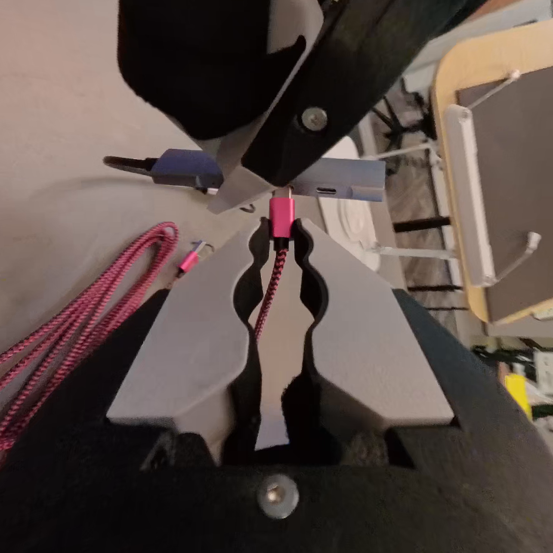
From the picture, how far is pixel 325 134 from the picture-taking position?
7.5 centimetres

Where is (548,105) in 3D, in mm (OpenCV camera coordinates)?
(321, -203, 391)

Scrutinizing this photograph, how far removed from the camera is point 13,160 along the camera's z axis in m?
0.182

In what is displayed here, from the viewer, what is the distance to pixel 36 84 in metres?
0.191

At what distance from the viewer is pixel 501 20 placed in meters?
2.922

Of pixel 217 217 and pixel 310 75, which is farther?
pixel 217 217

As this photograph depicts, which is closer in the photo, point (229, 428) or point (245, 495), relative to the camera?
point (245, 495)

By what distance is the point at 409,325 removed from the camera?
0.084m

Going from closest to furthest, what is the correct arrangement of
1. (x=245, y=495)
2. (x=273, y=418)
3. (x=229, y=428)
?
(x=245, y=495)
(x=229, y=428)
(x=273, y=418)

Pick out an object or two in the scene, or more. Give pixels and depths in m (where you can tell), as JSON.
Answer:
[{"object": "pink braided cable", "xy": [45, 332]}, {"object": "hub", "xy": [338, 180], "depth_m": 0.146}]

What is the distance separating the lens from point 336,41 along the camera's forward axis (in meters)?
0.059

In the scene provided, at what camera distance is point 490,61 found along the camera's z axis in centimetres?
36.7

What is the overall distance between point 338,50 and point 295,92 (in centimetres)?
1.7

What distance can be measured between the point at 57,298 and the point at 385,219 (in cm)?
59.4

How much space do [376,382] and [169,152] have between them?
132 mm

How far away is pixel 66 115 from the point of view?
8.04 inches

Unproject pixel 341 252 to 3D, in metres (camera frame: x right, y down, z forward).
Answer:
(0.021, -0.008, 0.109)
